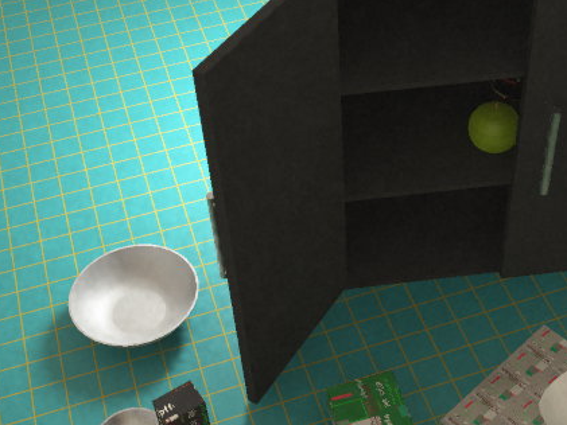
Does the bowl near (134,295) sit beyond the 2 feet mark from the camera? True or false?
true
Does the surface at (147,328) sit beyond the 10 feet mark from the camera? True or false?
false
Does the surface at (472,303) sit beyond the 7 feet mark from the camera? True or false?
false
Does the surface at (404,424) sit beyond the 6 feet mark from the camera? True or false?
false
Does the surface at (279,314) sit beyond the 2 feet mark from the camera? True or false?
true
